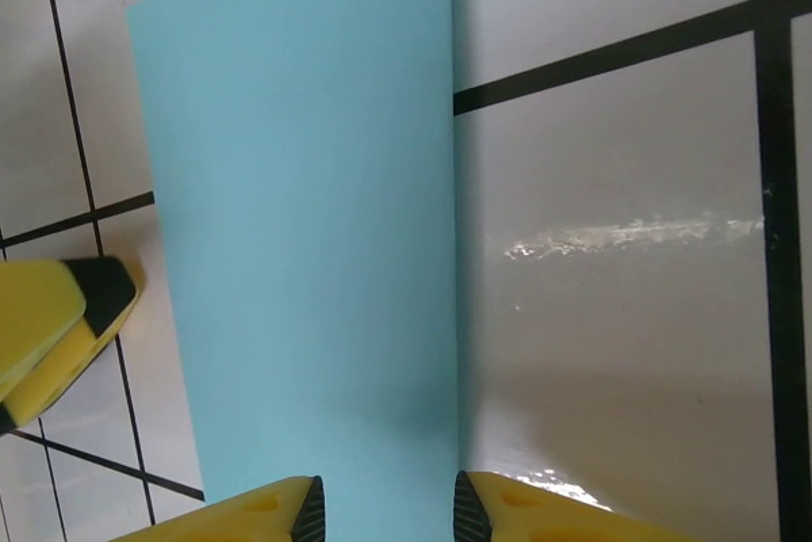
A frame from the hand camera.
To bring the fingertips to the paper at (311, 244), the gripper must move 0.018m left, 0.028m up and 0.053m forward.
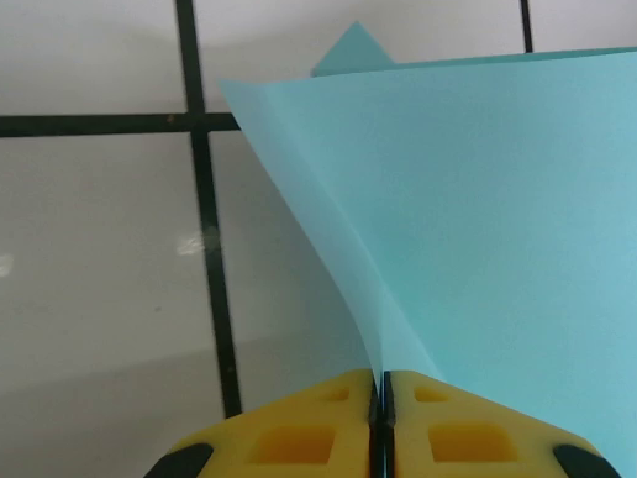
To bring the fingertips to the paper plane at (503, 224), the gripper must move 0.035m right, 0.006m up and 0.059m forward.
